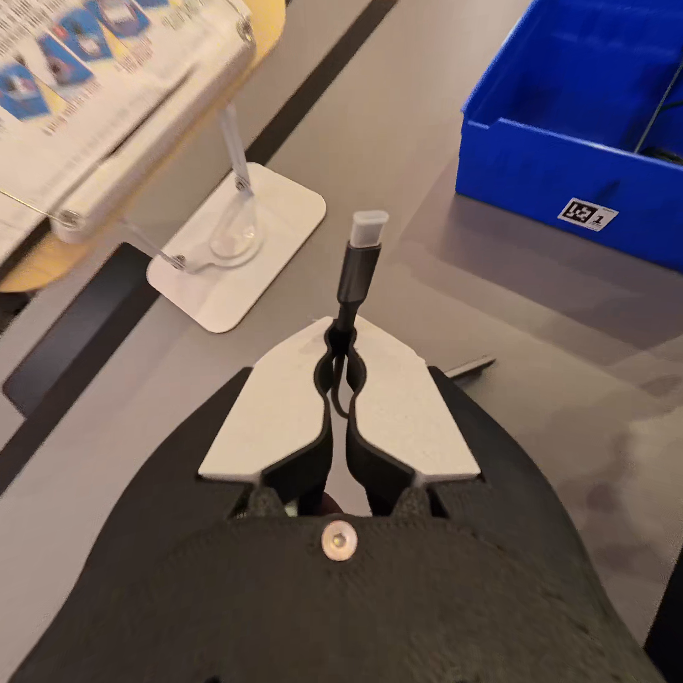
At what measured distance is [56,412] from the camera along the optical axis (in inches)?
14.09

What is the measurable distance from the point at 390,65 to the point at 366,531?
0.590 metres

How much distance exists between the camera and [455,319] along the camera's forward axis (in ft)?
1.004

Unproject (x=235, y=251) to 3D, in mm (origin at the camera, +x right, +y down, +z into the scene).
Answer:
(-136, -115, 367)

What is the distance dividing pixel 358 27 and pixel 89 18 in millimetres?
450

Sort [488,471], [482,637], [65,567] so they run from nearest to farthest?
[482,637], [488,471], [65,567]

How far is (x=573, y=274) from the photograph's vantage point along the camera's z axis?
298mm

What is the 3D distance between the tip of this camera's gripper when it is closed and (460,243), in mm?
253

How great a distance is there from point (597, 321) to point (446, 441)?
312 millimetres

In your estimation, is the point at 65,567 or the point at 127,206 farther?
the point at 65,567

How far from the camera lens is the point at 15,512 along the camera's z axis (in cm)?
32.9

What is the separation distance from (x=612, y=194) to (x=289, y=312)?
1.067 ft

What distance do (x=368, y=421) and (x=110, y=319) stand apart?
0.445 m

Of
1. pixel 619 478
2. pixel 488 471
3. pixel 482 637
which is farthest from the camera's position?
pixel 619 478

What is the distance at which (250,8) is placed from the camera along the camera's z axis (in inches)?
9.15

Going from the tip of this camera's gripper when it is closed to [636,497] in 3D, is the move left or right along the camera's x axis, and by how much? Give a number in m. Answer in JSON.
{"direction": "right", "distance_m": 0.245}

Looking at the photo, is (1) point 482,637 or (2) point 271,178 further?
(2) point 271,178

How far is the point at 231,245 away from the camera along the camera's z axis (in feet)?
1.217

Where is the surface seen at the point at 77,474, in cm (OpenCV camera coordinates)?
(-30.3, 15.3, 32.9)

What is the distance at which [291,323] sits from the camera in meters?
0.338

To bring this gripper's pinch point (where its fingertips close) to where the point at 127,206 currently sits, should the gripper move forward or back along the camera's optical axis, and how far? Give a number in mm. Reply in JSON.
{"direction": "forward", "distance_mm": 76}

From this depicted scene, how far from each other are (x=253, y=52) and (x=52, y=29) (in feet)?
0.421

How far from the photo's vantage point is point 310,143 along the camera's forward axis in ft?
1.356

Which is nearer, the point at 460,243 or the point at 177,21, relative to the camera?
the point at 177,21

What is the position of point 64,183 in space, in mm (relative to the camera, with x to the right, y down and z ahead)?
(-188, -107, 194)

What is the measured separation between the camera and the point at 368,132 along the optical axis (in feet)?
1.313

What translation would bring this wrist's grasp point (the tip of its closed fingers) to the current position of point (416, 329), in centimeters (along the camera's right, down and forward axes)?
(8.0, -0.2, 16.8)
